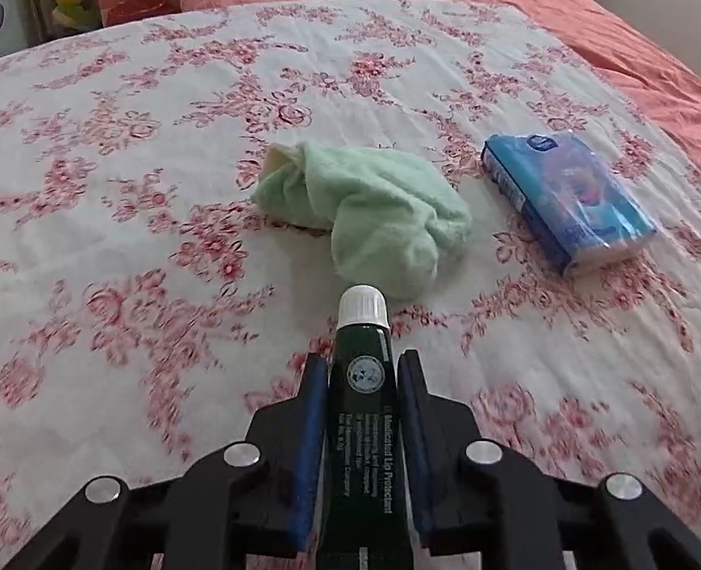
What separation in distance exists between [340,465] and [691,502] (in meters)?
0.13

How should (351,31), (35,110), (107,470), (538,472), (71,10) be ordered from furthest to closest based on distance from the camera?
(71,10), (351,31), (35,110), (107,470), (538,472)

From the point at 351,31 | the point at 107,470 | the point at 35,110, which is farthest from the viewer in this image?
the point at 351,31

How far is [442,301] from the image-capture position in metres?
0.16

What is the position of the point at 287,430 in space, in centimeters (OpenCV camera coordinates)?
(-1.3, 3.0, 9.2)

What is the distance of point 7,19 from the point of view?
52.32 inches

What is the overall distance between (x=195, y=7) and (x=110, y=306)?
1212 millimetres

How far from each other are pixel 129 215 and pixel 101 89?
0.12 m

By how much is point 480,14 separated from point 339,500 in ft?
1.30

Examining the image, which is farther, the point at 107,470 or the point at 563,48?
the point at 563,48

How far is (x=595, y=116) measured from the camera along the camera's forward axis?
25.5 centimetres

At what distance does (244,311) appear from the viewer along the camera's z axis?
0.502 feet

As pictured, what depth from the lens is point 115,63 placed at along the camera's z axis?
0.838 ft

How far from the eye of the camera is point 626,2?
2.21 metres

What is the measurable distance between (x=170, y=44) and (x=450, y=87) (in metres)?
0.19

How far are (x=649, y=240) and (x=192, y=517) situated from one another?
0.645 feet

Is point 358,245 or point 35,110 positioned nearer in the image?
point 358,245

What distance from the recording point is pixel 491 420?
136 mm

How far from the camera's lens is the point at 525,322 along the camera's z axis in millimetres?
158

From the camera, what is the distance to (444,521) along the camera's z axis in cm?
6.9

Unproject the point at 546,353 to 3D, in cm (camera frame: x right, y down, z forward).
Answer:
(6.9, 2.5, 15.1)

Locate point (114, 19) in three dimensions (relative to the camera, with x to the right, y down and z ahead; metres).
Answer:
(-1.004, -1.089, 1.506)
